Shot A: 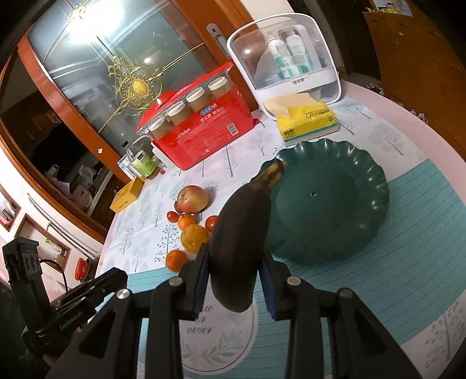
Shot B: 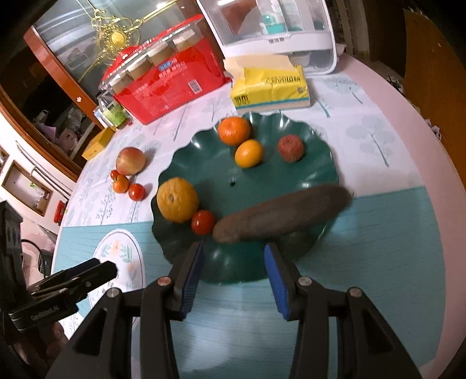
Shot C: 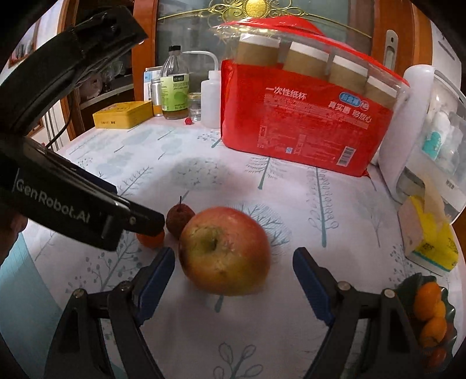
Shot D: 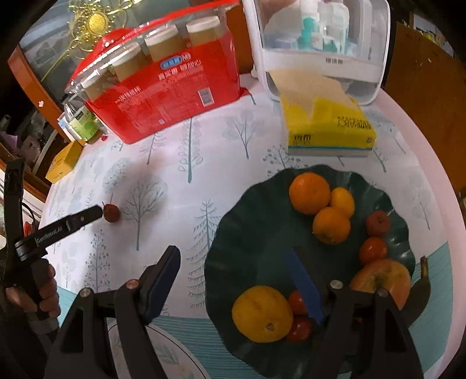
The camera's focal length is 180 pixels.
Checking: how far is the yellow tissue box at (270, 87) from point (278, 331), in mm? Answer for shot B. 327 mm.
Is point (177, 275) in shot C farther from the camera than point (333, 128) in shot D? No.
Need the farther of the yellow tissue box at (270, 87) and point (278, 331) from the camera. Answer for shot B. The yellow tissue box at (270, 87).
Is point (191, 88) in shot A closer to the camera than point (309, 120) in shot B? No.
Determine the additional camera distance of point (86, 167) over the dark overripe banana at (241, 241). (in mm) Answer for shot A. 1261 mm.
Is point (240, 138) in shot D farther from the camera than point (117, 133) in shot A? No.
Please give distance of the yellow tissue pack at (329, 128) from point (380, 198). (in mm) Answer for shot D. 109 mm.
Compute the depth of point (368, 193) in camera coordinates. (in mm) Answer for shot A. 212 mm.
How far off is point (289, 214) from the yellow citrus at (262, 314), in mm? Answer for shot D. 115 mm.
